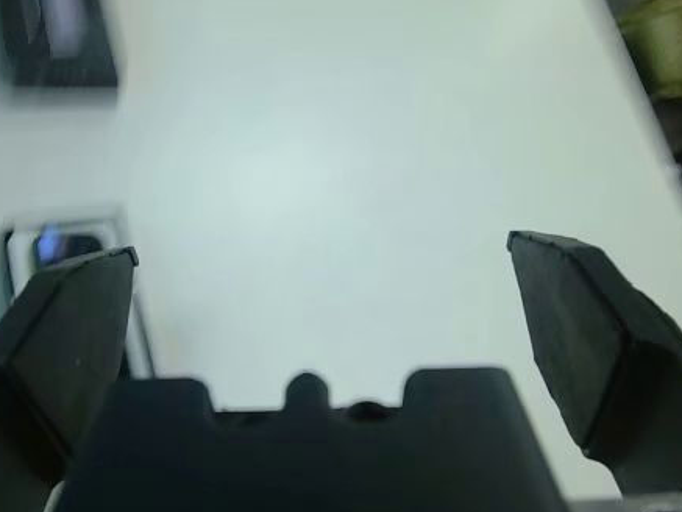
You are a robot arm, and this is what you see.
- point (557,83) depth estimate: 466 millimeters
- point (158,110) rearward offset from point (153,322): 39 millimeters
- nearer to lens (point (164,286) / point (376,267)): Point (164,286)
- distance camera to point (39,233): 198 millimeters
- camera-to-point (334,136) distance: 319 millimeters
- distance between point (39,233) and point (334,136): 190 millimeters
